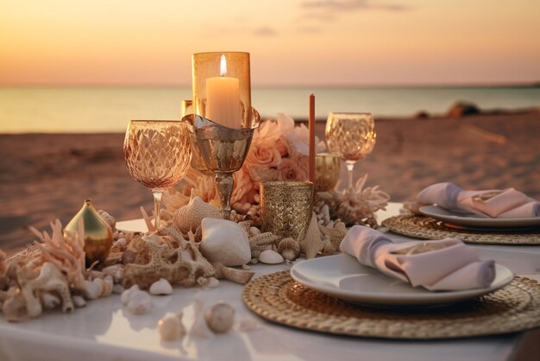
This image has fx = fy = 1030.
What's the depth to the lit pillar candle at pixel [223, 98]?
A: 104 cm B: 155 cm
B
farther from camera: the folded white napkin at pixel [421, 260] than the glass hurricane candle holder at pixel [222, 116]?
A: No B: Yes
A
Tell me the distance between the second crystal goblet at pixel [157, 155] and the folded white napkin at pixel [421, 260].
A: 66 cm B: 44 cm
B
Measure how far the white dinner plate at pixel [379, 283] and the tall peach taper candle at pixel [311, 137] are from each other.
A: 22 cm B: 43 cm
B
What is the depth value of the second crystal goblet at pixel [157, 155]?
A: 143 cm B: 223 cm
A
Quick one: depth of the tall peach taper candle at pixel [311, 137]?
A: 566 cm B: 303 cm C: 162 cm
C
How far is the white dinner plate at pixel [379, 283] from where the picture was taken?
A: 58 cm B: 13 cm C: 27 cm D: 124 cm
D
